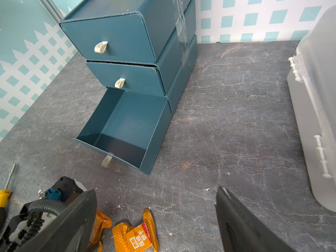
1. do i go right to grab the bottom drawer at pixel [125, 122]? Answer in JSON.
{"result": false}
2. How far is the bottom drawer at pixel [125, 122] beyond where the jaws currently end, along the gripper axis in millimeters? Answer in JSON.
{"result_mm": 289}
